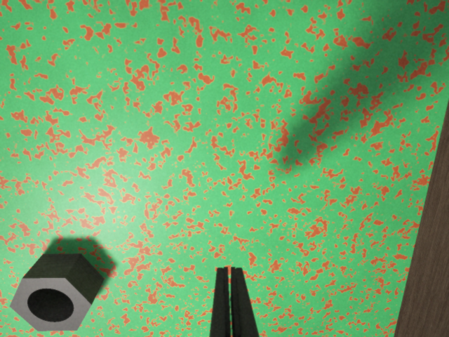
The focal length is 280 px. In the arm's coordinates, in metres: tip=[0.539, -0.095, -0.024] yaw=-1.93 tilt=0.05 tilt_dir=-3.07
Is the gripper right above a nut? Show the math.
Nut: pixel (54, 302)
Spot straight below the gripper: (223, 214)
Offset right in the image ≈ -0.103 m
Offset up in the image ≈ -0.055 m
Image right, in the arm's axes = (cos(yaw), sin(yaw)) = (cos(-1.93), sin(-1.93)) = (-0.352, -0.936)
Image up, in the arm's axes = (-sin(yaw), cos(yaw)) = (0.936, -0.352)
Move = offset right * image right + offset up * image up = -0.103 * (-0.352, -0.936) + (-0.055) * (0.936, -0.352) = (-0.015, 0.116) m
New position = tip + move = (0.539, -0.095) + (-0.015, 0.116) = (0.524, 0.021) m
Length of the move = sqrt((-0.015)^2 + 0.116^2) = 0.117 m
Lined up (within 0.02 m)? 0.117 >= 0.02, so no
